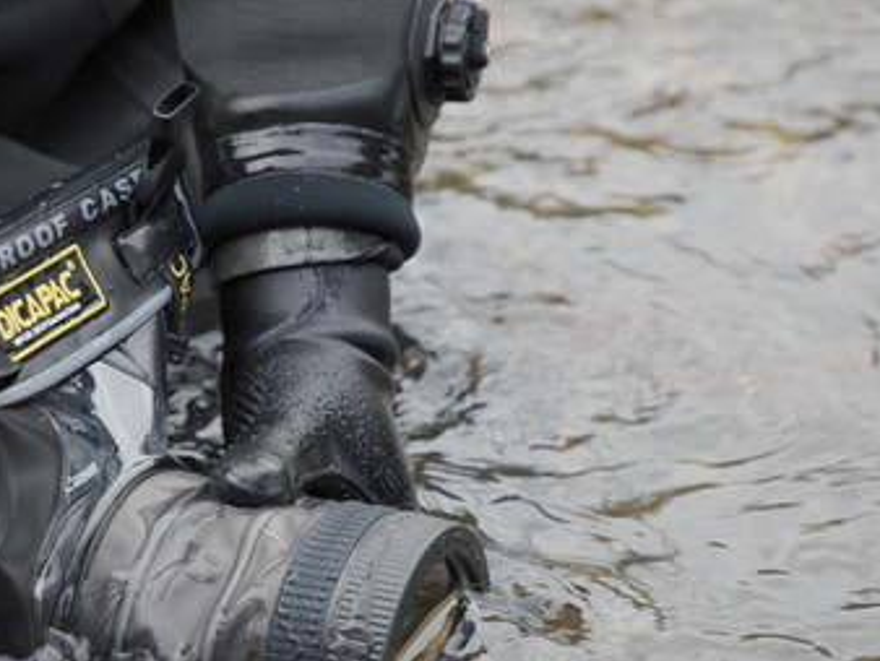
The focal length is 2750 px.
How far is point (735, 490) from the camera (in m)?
1.550
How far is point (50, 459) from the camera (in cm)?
130.7
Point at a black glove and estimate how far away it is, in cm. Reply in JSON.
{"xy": [311, 386], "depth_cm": 139.9}
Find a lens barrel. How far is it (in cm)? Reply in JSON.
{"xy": [264, 584], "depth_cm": 126.3}
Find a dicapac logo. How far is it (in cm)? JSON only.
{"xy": [40, 305], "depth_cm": 132.6}
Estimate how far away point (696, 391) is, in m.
1.681
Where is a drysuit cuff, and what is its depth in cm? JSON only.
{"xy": [311, 209], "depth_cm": 144.1}
